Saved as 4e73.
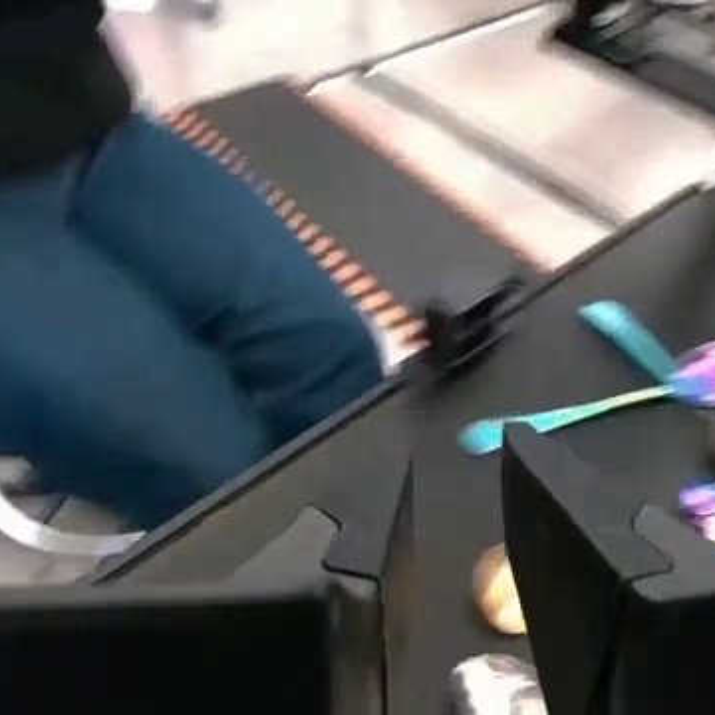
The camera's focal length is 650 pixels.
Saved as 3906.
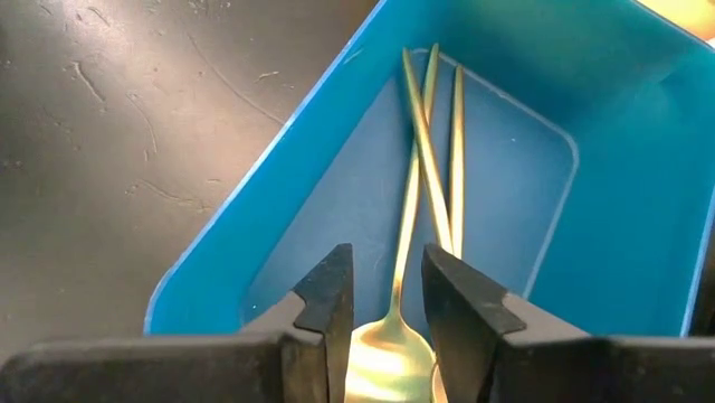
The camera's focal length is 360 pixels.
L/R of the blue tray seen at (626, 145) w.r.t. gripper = right
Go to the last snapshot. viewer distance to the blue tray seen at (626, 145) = 170 mm
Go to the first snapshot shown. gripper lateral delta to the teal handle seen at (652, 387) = right by 151 mm
